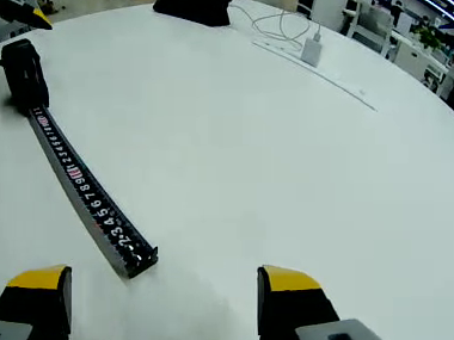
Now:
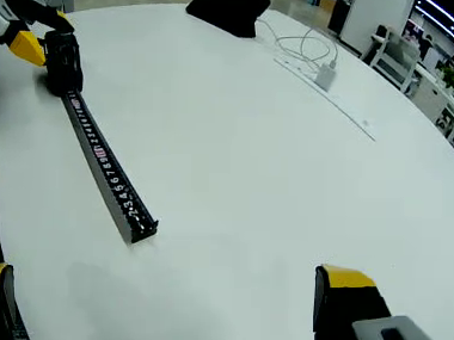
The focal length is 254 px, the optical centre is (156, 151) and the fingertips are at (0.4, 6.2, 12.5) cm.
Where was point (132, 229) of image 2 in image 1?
[126, 262]
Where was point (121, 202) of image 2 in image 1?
[107, 229]
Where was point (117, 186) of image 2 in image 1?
[100, 211]
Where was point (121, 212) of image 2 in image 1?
[109, 243]
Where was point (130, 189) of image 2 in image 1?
[116, 211]
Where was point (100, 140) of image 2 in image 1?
[74, 158]
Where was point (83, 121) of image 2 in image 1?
[52, 139]
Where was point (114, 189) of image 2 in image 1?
[96, 214]
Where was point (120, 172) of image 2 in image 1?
[101, 193]
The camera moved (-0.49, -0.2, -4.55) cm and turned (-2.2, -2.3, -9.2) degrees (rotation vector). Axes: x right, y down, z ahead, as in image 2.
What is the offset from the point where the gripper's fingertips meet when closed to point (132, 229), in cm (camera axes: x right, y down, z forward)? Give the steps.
Same point in image 1: (126, 262)
Lens distortion: too large to triangulate
Depth by eye ≈ 20.3 cm
Right of the camera ≈ -2.0 cm
Down from the camera ≈ 6.5 cm
Offset = (right, down, depth) − fingertips = (-2.0, 6.5, 20.3) − (0.4, 6.2, 12.5) = (-2.4, 0.3, 7.8) cm
Would closing now pinch that exact spot? no
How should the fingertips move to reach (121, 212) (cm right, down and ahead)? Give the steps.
Same point in image 1: (109, 243)
Lens distortion: too large to triangulate
Depth by eye ≈ 21.5 cm
Right of the camera ≈ -3.1 cm
Down from the camera ≈ 5.4 cm
Offset = (right, down, depth) − fingertips = (-3.1, 5.4, 21.5) − (0.4, 6.2, 12.5) = (-3.5, -0.8, 9.0) cm
Would closing now pinch that exact spot? no
